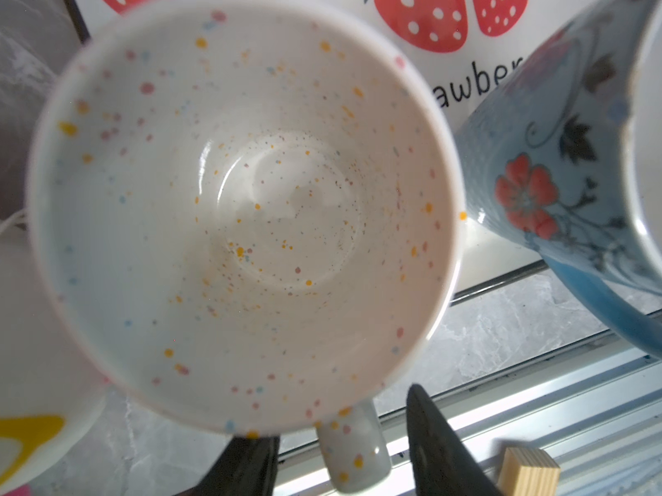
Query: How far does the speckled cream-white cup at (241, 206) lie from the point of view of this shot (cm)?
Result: The distance between the lens and the speckled cream-white cup at (241, 206) is 14.0 cm.
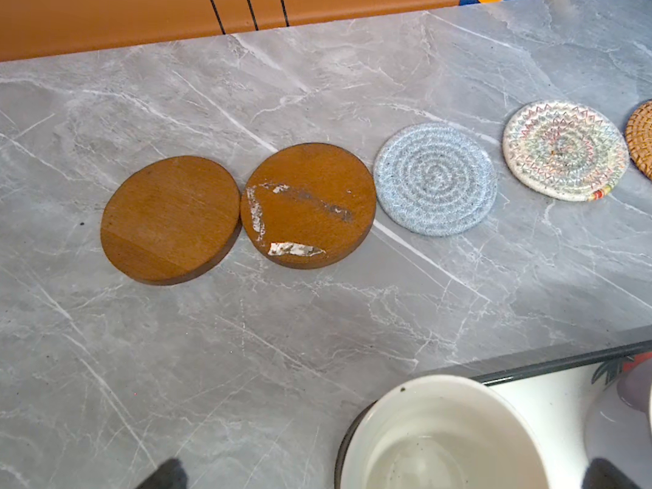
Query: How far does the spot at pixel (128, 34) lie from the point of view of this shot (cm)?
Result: The distance between the lens and the spot at pixel (128, 34) is 49.3 cm.
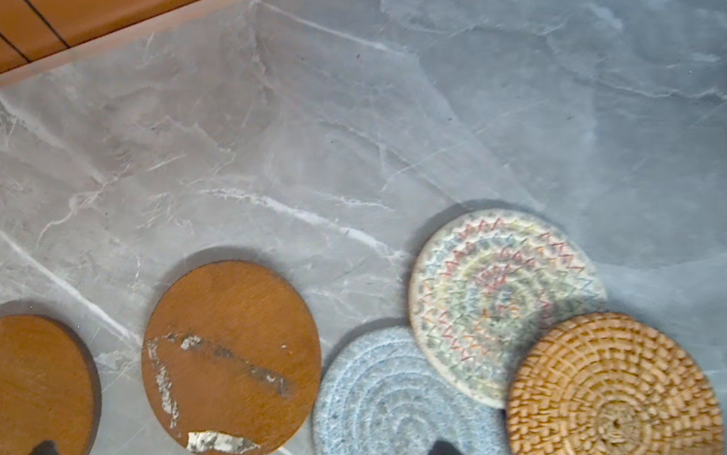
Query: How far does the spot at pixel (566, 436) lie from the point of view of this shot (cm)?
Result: The distance between the lens and the spot at pixel (566, 436) is 26.8 cm.
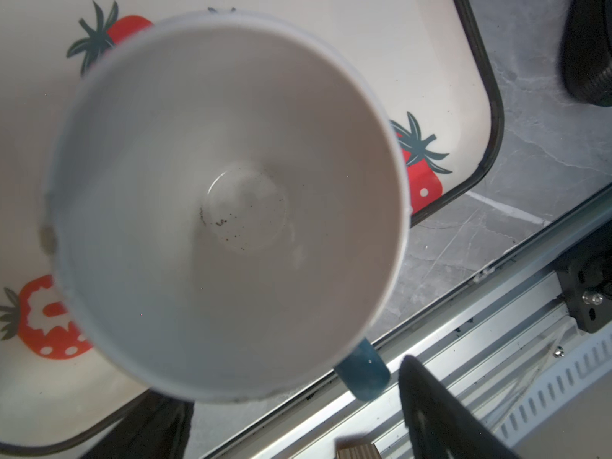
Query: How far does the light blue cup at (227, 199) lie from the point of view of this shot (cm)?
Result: The distance between the lens and the light blue cup at (227, 199) is 14.4 cm.
